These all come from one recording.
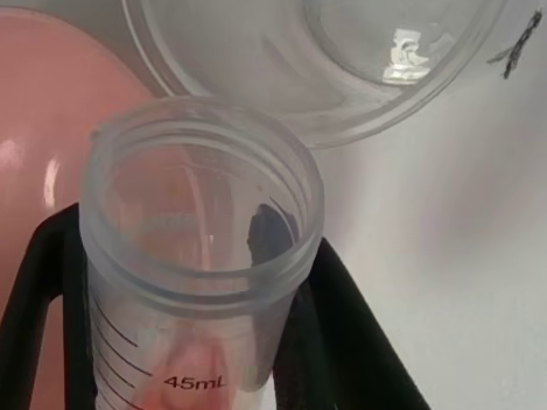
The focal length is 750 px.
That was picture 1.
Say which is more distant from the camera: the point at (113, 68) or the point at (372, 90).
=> I think the point at (372, 90).
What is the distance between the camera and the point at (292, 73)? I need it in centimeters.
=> That's 26.0 centimeters.
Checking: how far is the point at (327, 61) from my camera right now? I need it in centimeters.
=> That's 26.2 centimeters.
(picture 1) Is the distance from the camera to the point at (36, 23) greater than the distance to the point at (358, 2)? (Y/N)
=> N
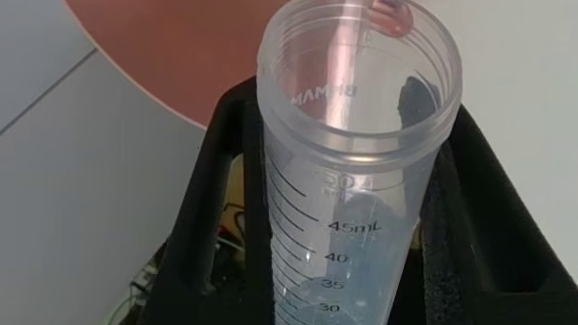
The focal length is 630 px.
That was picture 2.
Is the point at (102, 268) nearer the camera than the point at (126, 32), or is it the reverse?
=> Closer: the point at (126, 32)
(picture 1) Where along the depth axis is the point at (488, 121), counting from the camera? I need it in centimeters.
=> It's 25.6 centimeters away.
